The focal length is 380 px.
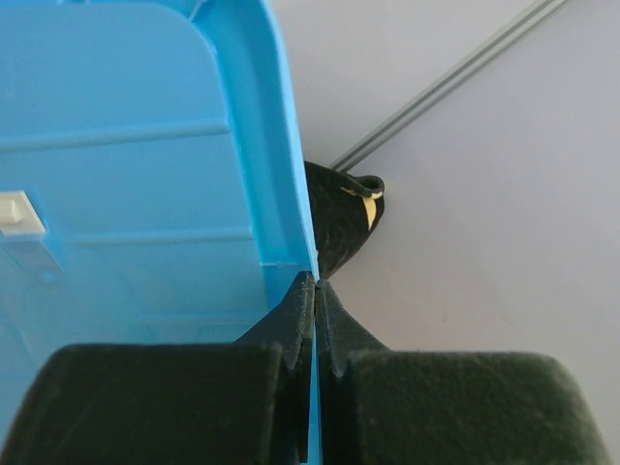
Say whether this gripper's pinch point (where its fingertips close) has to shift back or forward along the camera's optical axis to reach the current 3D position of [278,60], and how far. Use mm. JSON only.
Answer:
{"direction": "back", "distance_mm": 25}

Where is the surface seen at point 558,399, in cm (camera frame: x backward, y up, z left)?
(-3.2, -1.4, -2.1)

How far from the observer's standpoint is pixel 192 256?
159mm

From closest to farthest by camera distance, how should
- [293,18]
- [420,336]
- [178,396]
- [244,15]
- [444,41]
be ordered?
[178,396] < [244,15] < [293,18] < [444,41] < [420,336]

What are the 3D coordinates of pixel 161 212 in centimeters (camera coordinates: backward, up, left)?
(-15.1, 0.9, 6.2)

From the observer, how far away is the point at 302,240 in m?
0.152

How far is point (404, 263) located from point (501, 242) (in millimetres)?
201

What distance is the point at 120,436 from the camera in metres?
0.030

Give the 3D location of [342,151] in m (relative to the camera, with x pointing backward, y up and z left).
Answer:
(-0.846, 0.188, -0.059)

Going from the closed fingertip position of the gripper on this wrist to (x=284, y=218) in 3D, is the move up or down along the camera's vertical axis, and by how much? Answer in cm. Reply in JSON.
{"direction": "up", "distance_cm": 2.5}

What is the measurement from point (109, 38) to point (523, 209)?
2.395 feet

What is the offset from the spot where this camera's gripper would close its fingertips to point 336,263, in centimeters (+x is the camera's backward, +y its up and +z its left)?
(-62.0, -3.6, -4.2)

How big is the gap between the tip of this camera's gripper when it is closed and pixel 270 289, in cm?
2.4

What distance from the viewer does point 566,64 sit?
641mm

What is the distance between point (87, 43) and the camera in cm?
12.5

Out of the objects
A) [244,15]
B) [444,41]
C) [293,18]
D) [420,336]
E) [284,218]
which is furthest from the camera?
[420,336]

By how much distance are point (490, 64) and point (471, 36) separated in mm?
72

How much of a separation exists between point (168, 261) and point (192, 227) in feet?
0.068

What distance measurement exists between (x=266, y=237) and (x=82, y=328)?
0.105 metres

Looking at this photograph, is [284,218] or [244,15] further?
[284,218]

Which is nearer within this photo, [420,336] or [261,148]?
[261,148]

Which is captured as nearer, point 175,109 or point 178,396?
point 178,396

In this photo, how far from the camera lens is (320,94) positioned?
601 millimetres

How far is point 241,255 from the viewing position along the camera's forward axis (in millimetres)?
157

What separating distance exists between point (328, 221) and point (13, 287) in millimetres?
537

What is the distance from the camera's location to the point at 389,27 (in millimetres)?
544

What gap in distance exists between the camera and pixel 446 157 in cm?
76.5
